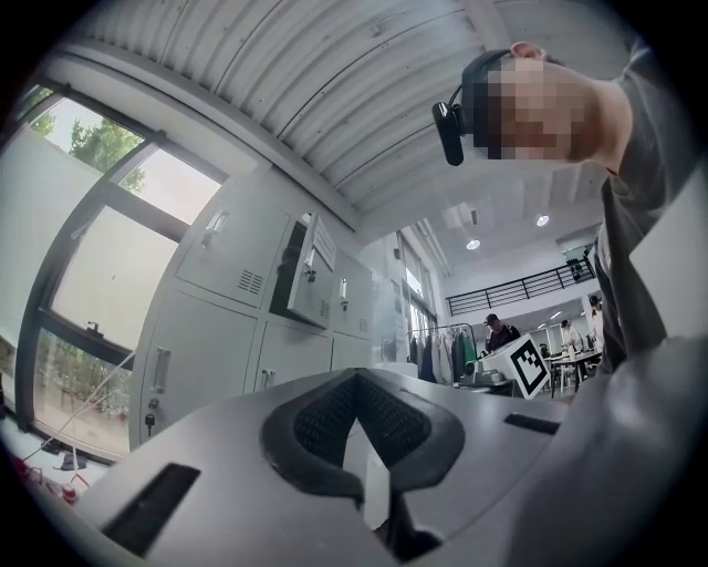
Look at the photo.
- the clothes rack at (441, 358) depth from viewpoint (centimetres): 190.3
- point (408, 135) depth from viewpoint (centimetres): 108.3
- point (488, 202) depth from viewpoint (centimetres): 326.1
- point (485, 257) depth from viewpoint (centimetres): 485.9
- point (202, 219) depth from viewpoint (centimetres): 38.7
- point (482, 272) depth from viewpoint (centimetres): 505.0
